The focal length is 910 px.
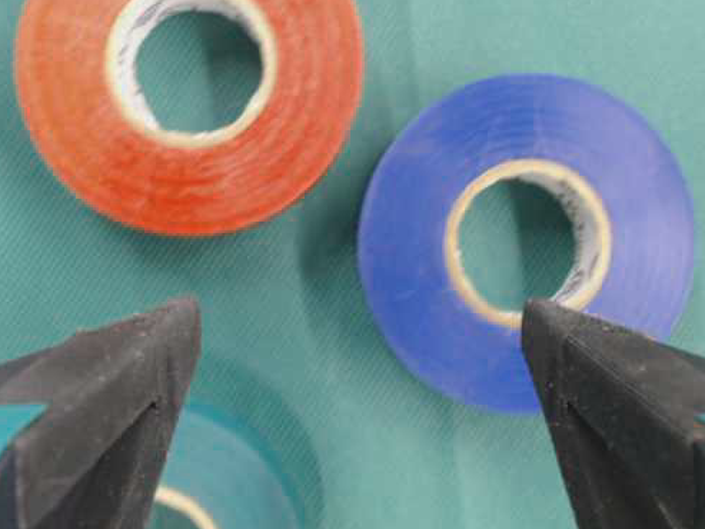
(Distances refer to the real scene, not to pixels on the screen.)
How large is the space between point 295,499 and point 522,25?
0.404ft

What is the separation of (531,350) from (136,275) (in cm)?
9.7

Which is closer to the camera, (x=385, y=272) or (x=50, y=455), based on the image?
(x=50, y=455)

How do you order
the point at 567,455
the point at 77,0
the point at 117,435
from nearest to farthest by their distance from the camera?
the point at 117,435
the point at 567,455
the point at 77,0

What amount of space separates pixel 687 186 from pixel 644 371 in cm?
9.4

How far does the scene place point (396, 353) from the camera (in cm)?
19.7

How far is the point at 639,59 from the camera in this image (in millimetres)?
219

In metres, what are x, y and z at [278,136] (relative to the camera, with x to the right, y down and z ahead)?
(-0.016, -0.027, 0.196)

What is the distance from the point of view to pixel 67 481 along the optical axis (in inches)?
4.16

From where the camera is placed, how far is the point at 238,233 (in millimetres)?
214

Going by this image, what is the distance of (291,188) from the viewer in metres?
0.196

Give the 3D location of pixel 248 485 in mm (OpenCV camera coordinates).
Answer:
(-23, 48, 196)

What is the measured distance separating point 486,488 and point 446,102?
0.300ft

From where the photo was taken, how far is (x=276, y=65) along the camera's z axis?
195 mm

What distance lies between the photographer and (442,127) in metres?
0.197

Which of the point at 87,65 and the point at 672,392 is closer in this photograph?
the point at 672,392

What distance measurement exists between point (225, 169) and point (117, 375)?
0.270 feet

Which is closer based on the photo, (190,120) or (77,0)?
(77,0)

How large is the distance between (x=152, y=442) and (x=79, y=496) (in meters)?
0.015

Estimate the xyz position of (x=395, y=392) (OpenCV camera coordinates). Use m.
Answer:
(0.010, 0.030, 0.216)

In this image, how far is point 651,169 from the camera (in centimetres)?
20.0

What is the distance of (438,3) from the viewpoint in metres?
0.216

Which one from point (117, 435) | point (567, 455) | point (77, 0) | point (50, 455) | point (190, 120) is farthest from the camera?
point (190, 120)
